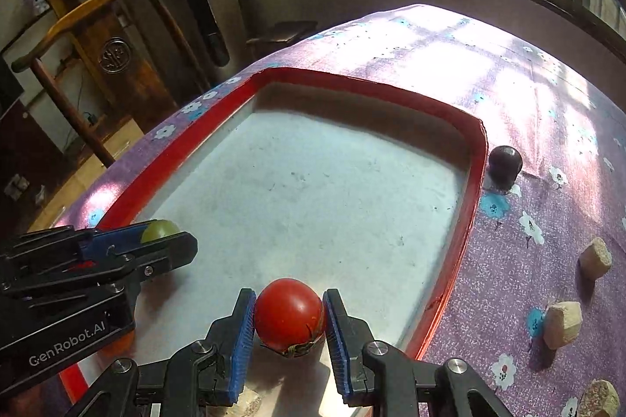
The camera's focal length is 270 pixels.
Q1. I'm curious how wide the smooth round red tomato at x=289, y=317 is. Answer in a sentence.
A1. For the smooth round red tomato at x=289, y=317, the width is 3.0 cm.

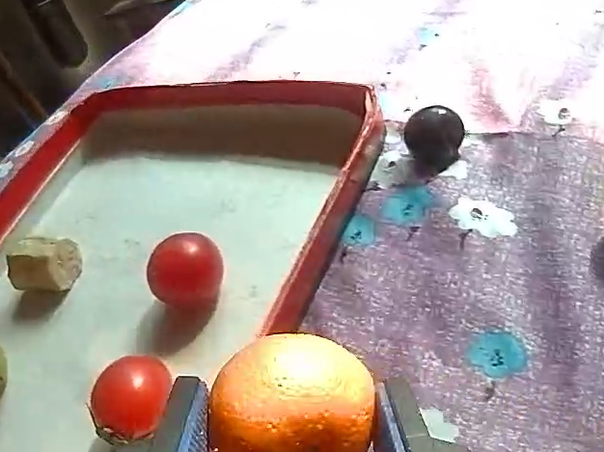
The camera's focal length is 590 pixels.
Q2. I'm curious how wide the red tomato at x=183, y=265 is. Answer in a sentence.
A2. For the red tomato at x=183, y=265, the width is 3.1 cm.

